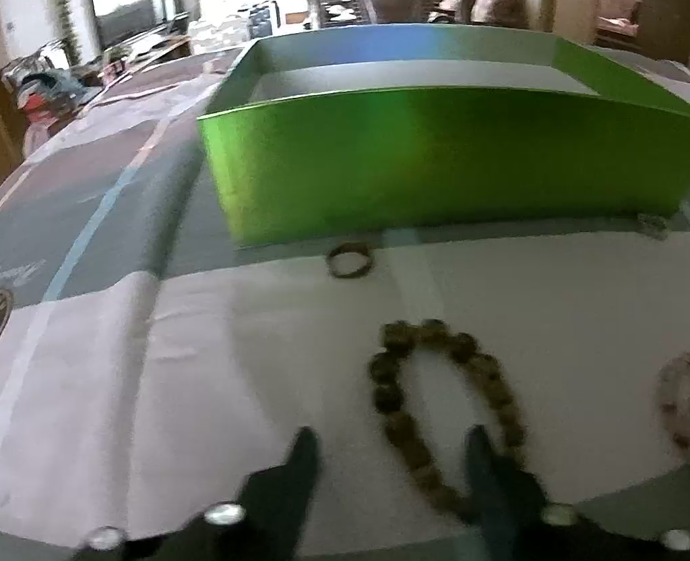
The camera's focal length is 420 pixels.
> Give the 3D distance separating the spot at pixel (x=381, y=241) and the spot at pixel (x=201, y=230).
It comes to 10.3 centimetres.
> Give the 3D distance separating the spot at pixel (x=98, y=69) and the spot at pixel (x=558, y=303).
It comes to 375.2 centimetres.
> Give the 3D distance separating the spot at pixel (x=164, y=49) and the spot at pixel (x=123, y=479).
It comes to 494.9 centimetres.
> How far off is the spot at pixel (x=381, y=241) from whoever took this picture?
The spot at pixel (x=381, y=241) sits about 20.3 centimetres away.
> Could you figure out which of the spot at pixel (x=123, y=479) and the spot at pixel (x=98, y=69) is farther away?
I think the spot at pixel (x=98, y=69).
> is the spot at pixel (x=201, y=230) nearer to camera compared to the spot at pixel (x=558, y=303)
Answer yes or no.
No.
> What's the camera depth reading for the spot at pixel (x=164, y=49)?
Around 379.1 centimetres.
